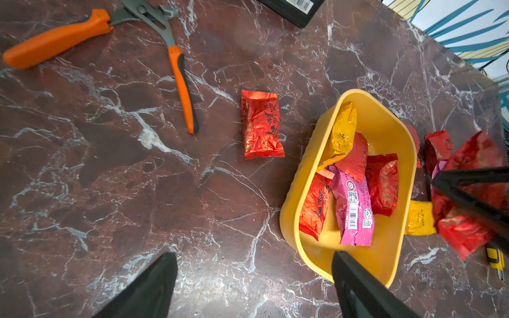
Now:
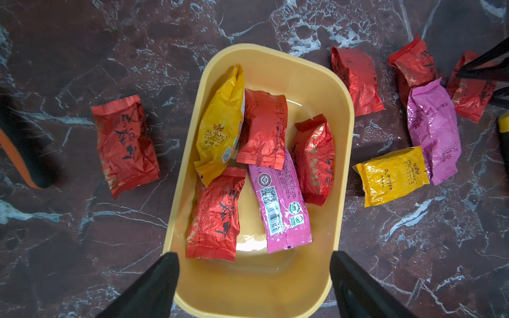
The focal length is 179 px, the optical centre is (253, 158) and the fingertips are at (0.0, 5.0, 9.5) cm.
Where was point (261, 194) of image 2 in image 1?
[348, 194]
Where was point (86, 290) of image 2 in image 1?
[192, 229]
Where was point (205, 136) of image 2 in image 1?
[337, 138]
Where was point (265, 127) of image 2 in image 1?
[355, 148]
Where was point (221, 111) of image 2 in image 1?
[345, 126]
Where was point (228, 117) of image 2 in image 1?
[348, 132]
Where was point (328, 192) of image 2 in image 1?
[393, 209]
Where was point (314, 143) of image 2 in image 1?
[386, 171]
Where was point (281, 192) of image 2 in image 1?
[361, 198]
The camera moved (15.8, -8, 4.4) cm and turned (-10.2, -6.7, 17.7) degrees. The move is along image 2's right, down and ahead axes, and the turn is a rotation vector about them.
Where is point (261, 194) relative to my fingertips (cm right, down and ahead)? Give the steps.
Same point in image 1: (348, 194)
Lens distortion: small
Without the rotation = (348, 194) rotated by (10.2, 6.7, -17.7) degrees = (378, 128)
Shift in x = 378 − 261 = 117 px
Pixels from centre = 378 − 253 = 125 px
Depth = (focal length × move right − pixels from centre × move ahead) / shift = (179 × 15.8 − 125 × 4.4) / 117 = (2828.2 − 550) / 117 = 2278.2 / 117 = 19.5 cm
Right of the camera ≈ 0.8 cm
Down from the camera ≈ 3.6 cm
Offset = (right, down, depth) − fingertips = (0.8, 3.6, 19.5) − (0.0, 5.0, 9.5) = (0.8, -1.4, 10.0) cm
Would closing now pinch that exact spot? no
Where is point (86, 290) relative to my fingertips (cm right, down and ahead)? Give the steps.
Same point in image 1: (192, 229)
Lens distortion: small
Without the rotation = (192, 229) rotated by (10.2, 6.7, -17.7) degrees = (235, 204)
Shift in x = 235 − 86 = 149 px
Pixels from centre = 235 − 253 = -18 px
Depth = (focal length × move right − pixels from centre × move ahead) / shift = (179 × 15.8 − (-18) × 4.4) / 149 = (2828.2 − (-79.2)) / 149 = 2907.4 / 149 = 19.5 cm
Right of the camera ≈ -18.3 cm
Down from the camera ≈ 13.5 cm
Offset = (right, down, depth) − fingertips = (-18.3, 13.5, 19.5) − (0.0, 5.0, 9.5) = (-18.3, 8.5, 10.0) cm
Would closing now pinch that exact spot? no
